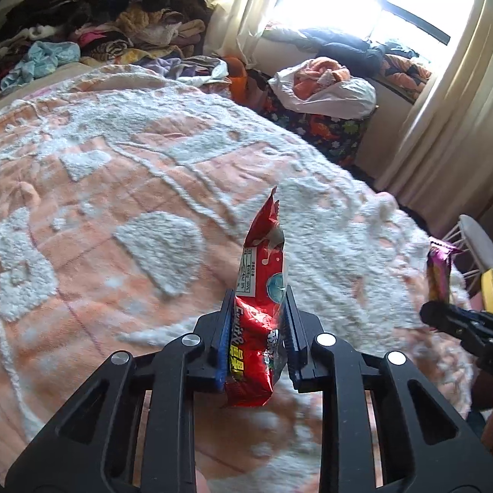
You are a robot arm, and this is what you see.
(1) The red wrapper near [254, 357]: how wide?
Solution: 2.1 centimetres.
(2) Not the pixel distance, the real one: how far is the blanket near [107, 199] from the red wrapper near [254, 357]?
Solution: 14.3 centimetres.
